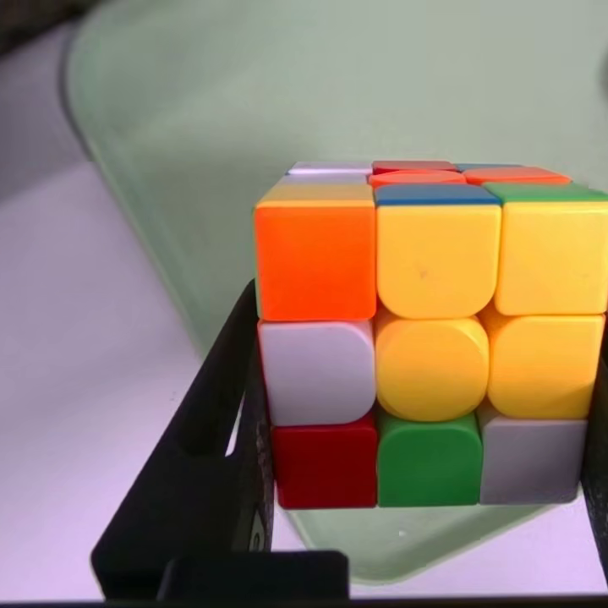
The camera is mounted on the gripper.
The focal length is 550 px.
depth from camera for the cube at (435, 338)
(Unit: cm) 9.9
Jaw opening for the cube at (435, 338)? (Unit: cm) 2.1
